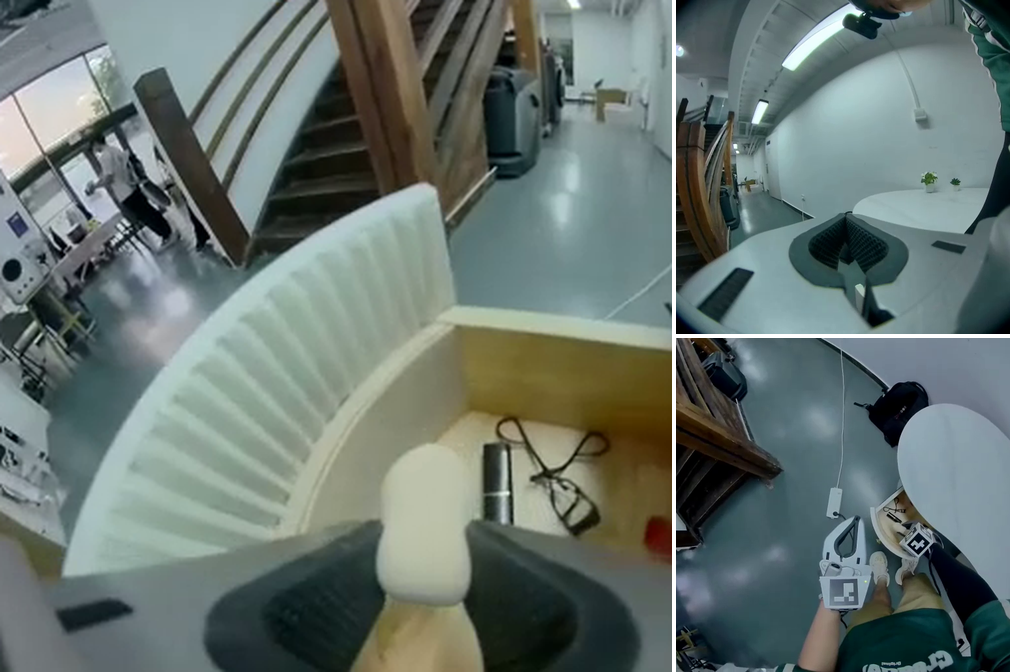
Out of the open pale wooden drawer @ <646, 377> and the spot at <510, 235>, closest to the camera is the open pale wooden drawer @ <646, 377>.
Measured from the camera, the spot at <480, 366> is 7.2in away.
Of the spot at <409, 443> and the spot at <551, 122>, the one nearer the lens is the spot at <409, 443>.
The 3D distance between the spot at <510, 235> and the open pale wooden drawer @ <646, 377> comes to 57.6in.
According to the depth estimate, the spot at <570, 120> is 100.8in from the camera.
